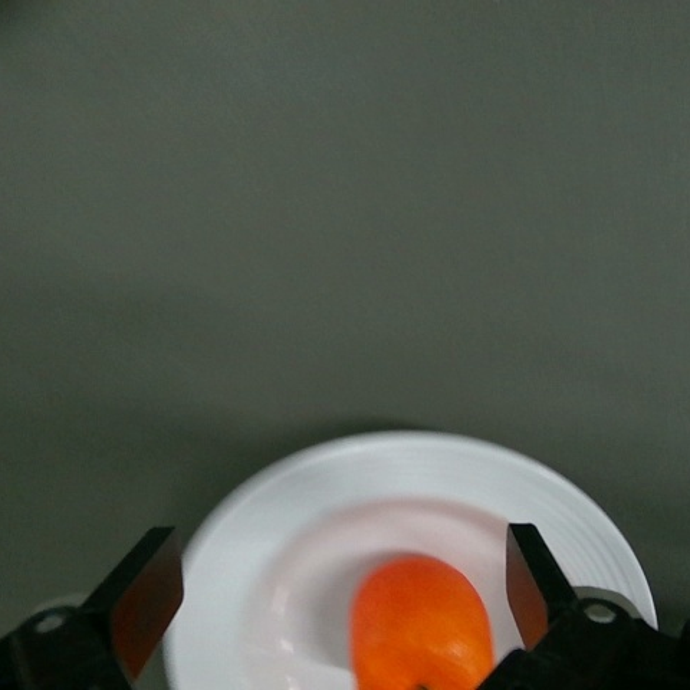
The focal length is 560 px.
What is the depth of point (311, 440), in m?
0.27
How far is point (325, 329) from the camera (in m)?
0.26
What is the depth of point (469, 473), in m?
0.24
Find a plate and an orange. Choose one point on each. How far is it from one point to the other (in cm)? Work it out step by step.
Plate: pixel (276, 561), depth ~ 25.7 cm
Orange: pixel (420, 618), depth ~ 23.2 cm
Offset in the image plane ~ 6.6 cm
Depth offset = 25.7 - 23.2 = 2.5 cm
Total distance = sqrt(offset in the image plane**2 + depth offset**2) = sqrt(6.6**2 + 2.5**2) = 7.1 cm
